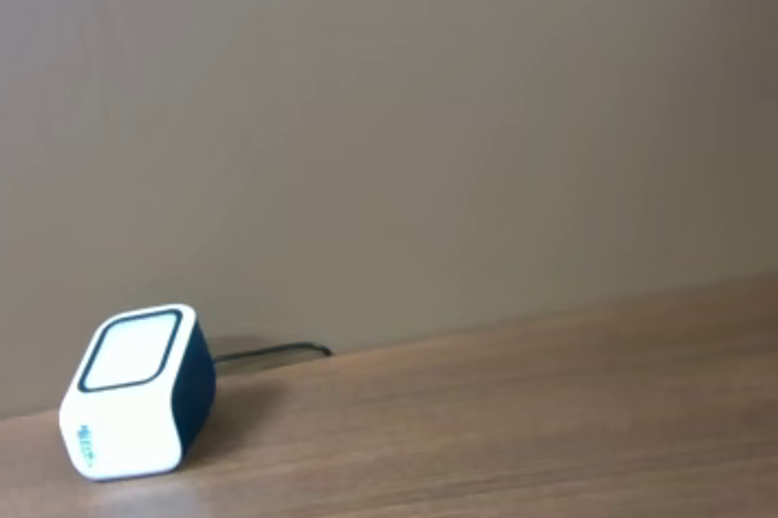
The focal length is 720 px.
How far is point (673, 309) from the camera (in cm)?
59.0
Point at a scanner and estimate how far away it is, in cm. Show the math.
Position in the image: (135, 391)
Edge pixels: (63, 400), (214, 383)
Apparent span = √((214 - 63)² + (400 - 383)²) = 152 px
Real span ≈ 11.0 cm
Depth = focal length × real span / apparent span = 720 × 11.0 / 152 = 52.1 cm
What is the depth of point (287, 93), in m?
0.55
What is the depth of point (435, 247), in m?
0.61
